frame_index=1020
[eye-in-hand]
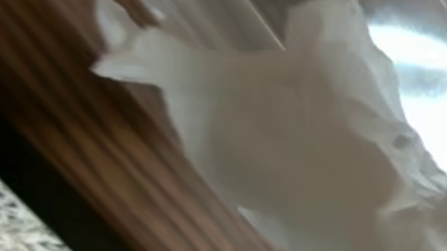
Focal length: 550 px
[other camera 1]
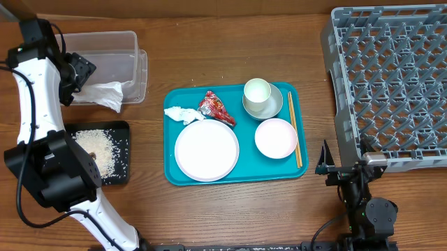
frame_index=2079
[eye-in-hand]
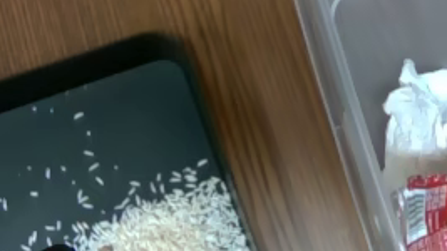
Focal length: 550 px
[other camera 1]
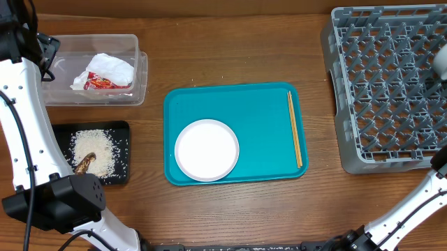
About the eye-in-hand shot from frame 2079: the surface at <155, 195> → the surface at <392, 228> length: 15.8 centimeters
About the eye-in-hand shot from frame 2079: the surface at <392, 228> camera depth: 31.4 centimeters
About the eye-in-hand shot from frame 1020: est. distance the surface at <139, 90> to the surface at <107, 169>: 3.4 centimeters
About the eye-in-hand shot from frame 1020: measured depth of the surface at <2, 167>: 22.6 centimeters
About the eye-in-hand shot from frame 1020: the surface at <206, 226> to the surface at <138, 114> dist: 5.3 centimeters
